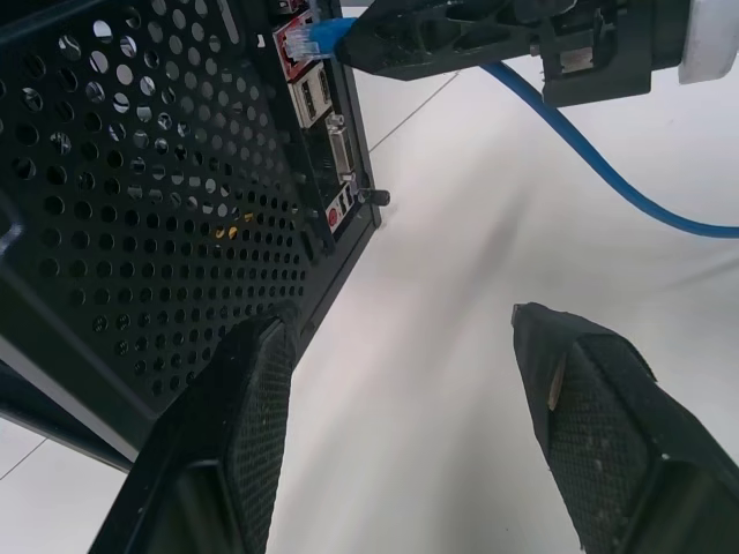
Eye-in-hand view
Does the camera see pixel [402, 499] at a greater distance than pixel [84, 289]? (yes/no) Yes.
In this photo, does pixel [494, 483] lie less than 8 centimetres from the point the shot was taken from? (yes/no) No.
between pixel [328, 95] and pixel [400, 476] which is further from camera pixel [328, 95]
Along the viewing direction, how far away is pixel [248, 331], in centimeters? 8.3
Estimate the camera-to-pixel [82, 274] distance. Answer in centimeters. 12.1
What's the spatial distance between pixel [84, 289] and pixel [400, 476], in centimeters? 12.7
